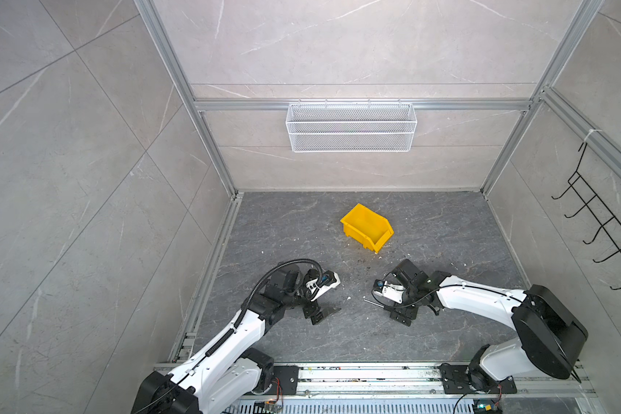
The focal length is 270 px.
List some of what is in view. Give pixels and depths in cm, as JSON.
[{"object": "white wire mesh basket", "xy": [303, 121], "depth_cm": 94.2}, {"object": "yellow plastic bin", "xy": [362, 224], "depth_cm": 109.3}]
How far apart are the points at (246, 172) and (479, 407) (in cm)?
118.5
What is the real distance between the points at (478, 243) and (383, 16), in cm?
85.3
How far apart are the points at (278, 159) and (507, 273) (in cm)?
100.7
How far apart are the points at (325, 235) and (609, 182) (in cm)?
88.4
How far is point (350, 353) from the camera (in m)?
0.796
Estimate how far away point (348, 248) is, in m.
1.037
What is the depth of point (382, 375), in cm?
76.3
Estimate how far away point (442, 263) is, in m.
1.001
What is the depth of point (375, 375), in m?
0.766
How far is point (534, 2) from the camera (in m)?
0.739
